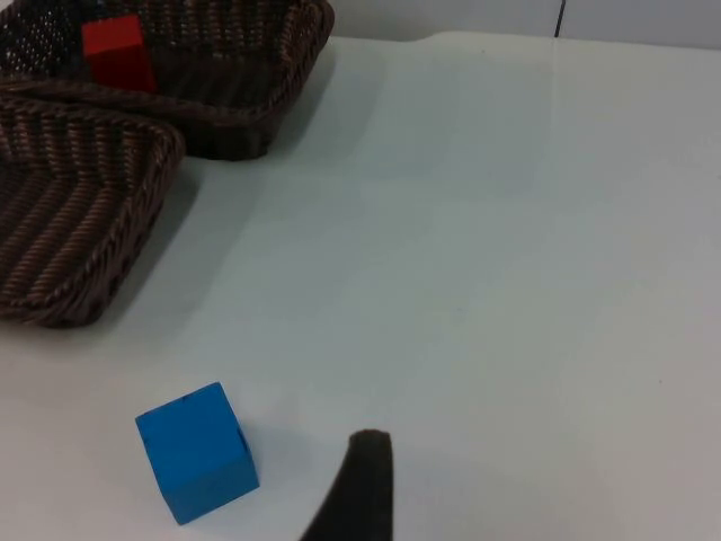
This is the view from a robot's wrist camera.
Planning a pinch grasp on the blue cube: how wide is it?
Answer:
approximately 5.0 cm
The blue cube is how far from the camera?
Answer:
approximately 37.0 cm
